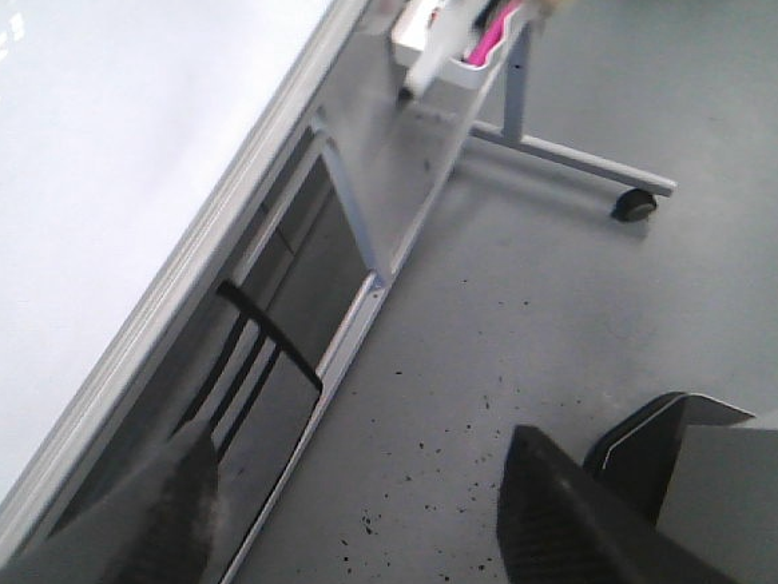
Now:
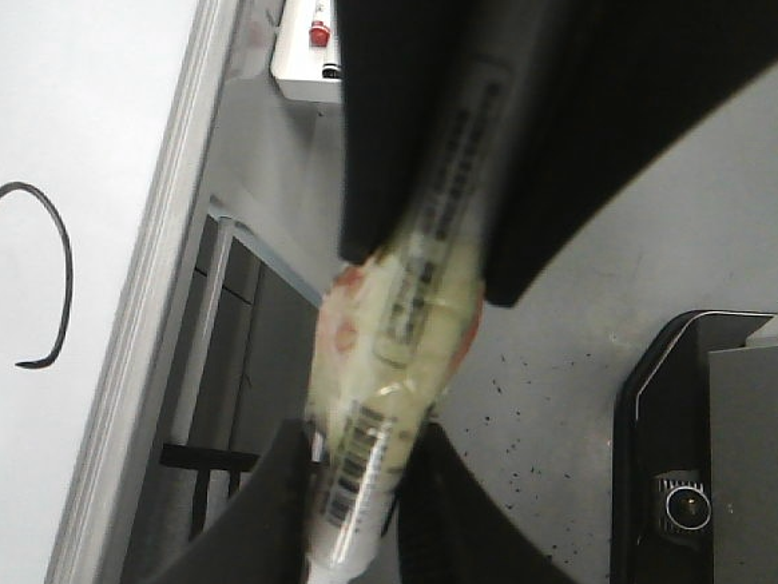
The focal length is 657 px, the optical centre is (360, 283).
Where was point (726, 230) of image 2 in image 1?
[741, 332]
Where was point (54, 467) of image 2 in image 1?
[168, 225]
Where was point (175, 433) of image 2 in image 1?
[235, 274]
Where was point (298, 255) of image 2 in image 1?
[362, 194]
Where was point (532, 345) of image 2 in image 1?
[530, 377]
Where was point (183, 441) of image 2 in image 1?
[238, 284]
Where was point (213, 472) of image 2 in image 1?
[250, 321]
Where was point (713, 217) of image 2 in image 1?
[732, 317]
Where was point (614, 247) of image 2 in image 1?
[633, 315]
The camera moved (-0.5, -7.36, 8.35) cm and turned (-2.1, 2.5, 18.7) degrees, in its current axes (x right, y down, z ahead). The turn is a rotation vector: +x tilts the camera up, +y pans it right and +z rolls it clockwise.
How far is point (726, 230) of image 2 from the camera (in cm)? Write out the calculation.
Match in image 1: (741, 332)
Lens distortion: small
Corrected for the turn = (741, 332) rotated by (2.1, -2.5, -18.7) degrees = (696, 190)
Shift in y = 190 − 230 = -40 px
Pixels from centre = 190 − 283 = -93 px
Depth = (focal length × move down − pixels from centre × move ahead) ÷ shift = (657 × (-7.36) − (-93) × 8.35) ÷ (-40) = (-4835.52 − (-776.55)) ÷ (-40) = -4058.97 ÷ (-40) = 101.5 cm
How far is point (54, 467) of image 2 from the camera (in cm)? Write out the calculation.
Match in image 1: (168, 225)
Lens distortion: small
Corrected for the turn = (168, 225) rotated by (2.1, -2.5, -18.7) degrees = (124, 271)
Shift in y = 271 − 467 = -196 px
Pixels from centre = 271 − 283 = -12 px
Depth = (focal length × move down − pixels from centre × move ahead) ÷ shift = (657 × (-7.36) − (-12) × 8.35) ÷ (-196) = (-4835.52 − (-100.2)) ÷ (-196) = -4735.32 ÷ (-196) = 24.2 cm
